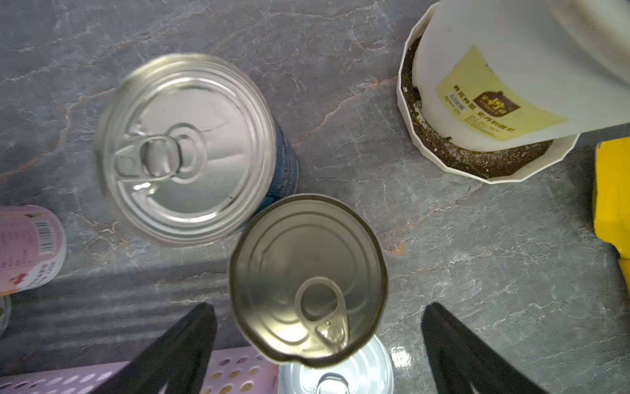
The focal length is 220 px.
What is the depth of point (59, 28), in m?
0.223
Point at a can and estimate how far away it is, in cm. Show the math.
Position in the image: (193, 151)
Edges: (139, 68), (232, 232)
Apparent span = sqrt((232 - 139)**2 + (232 - 68)**2) = 189 px
Physical span ~ 8.5 cm
Depth = focal length * physical span / apparent span = 220 * 8.5 / 189 = 9.9 cm
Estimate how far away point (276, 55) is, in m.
0.217
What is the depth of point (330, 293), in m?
0.102
